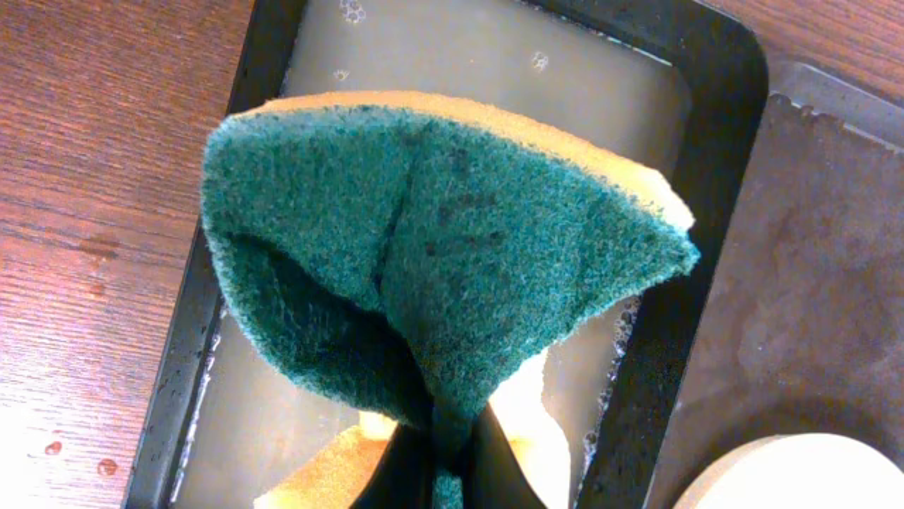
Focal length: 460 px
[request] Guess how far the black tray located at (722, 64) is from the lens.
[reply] 19.2 centimeters
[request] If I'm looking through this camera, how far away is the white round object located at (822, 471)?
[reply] 25.2 centimeters
